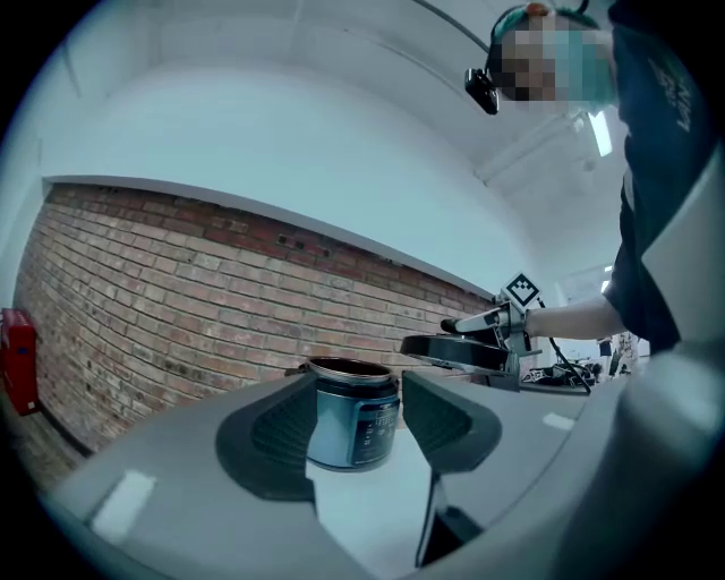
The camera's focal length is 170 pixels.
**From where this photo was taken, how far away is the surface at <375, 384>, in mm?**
298 mm, roughly.

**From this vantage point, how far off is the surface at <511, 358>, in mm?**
Roughly 201 mm from the viewpoint.

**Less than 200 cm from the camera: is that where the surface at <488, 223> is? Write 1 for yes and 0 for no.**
1

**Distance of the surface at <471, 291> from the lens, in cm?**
About 101.4 cm.

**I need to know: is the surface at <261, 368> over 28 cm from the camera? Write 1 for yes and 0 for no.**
1

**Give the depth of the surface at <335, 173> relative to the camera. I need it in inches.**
Roughly 26.1 in.

